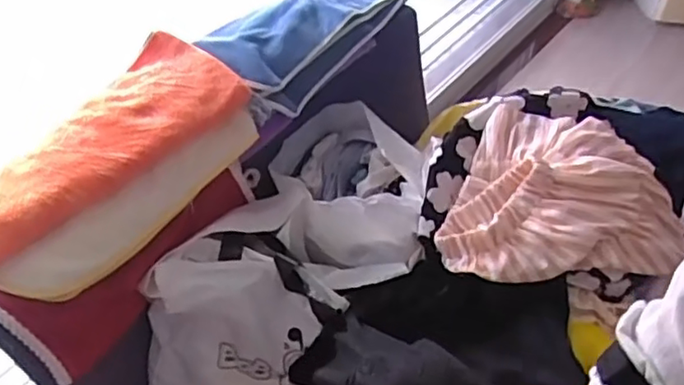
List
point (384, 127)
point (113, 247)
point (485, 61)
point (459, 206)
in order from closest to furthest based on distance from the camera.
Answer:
point (113, 247)
point (459, 206)
point (384, 127)
point (485, 61)

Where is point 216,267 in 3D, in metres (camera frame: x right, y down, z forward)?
(-0.148, 0.089, 0.756)

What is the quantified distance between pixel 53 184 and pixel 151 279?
0.495ft

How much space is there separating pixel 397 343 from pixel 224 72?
0.431 metres

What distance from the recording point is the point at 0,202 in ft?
2.231

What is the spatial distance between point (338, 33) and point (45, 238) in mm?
473

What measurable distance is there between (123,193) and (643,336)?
0.560 meters

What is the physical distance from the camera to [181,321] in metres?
0.771

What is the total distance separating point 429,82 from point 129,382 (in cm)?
143.0

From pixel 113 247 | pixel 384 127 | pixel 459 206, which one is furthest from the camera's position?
pixel 384 127

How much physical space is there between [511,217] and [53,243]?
516 millimetres

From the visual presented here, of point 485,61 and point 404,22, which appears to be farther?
point 485,61

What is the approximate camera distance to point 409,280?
76.3 cm

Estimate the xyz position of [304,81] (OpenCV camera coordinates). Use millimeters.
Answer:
(-52, -154, 891)

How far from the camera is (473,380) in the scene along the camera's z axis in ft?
1.656

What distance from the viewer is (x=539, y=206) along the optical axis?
77.1 cm

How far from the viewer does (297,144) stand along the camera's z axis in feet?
3.131

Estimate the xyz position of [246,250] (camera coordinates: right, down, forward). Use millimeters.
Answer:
(-120, 73, 805)

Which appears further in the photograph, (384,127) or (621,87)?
(621,87)

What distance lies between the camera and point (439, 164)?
2.723 feet

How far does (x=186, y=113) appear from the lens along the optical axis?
2.535ft

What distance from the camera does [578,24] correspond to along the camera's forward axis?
2.078 metres

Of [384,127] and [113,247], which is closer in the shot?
[113,247]
